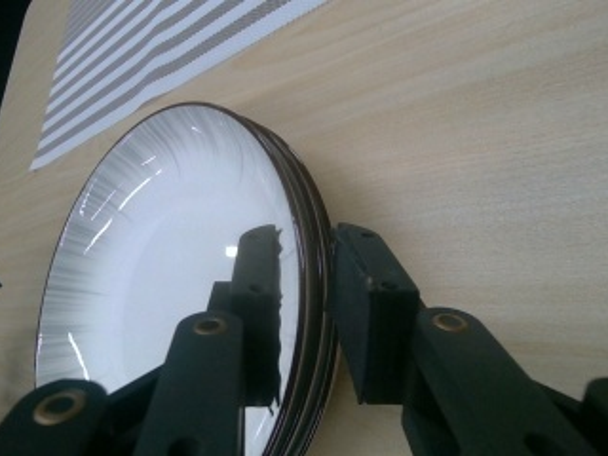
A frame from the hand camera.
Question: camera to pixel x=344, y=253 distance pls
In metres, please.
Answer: roughly 0.093 m

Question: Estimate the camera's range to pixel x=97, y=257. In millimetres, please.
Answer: roughly 243 mm

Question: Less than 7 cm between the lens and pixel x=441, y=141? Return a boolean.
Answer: false

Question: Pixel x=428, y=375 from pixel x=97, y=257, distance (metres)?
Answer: roughly 0.231 m

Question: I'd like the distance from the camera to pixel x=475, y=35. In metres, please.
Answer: roughly 0.163 m

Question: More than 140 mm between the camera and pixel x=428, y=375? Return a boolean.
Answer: false

